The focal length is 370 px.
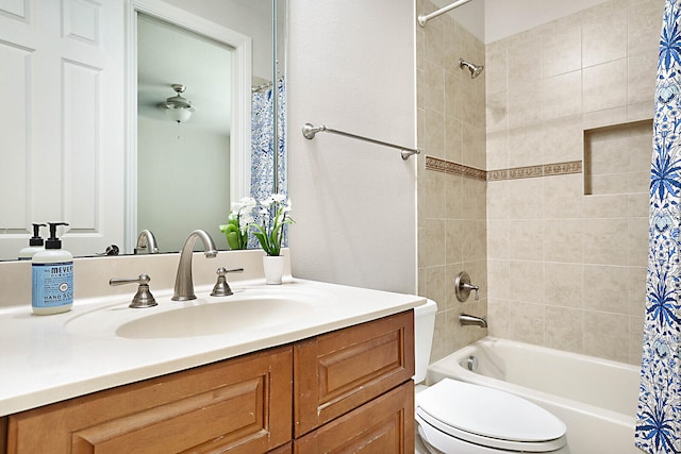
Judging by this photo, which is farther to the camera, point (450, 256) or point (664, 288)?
point (450, 256)

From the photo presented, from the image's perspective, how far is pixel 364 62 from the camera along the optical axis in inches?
65.4

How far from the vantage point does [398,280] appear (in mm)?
1819

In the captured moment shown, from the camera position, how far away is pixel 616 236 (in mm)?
1981

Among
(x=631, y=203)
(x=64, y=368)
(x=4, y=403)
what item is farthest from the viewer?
(x=631, y=203)

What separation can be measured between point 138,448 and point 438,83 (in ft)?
6.81

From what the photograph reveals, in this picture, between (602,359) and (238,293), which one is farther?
(602,359)

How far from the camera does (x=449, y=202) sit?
2131mm

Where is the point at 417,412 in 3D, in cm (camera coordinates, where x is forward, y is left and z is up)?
(136, -28, -67)

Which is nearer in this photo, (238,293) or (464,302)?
(238,293)

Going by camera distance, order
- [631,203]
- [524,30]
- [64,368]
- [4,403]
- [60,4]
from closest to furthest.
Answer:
[4,403], [64,368], [60,4], [631,203], [524,30]

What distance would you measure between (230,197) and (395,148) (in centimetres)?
86

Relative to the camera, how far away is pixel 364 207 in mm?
1658

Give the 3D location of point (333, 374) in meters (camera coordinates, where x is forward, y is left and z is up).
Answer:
(0.74, 0.01, -0.29)

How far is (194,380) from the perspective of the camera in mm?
539

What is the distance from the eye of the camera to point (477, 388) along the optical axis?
1.46 meters

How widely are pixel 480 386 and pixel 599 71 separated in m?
1.79

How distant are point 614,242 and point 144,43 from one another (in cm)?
229

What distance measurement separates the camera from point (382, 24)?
5.77 feet

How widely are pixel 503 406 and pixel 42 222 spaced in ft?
4.88

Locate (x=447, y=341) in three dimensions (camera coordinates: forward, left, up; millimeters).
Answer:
(2068, -591, -635)

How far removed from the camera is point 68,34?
91 centimetres

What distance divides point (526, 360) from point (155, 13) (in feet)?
7.95
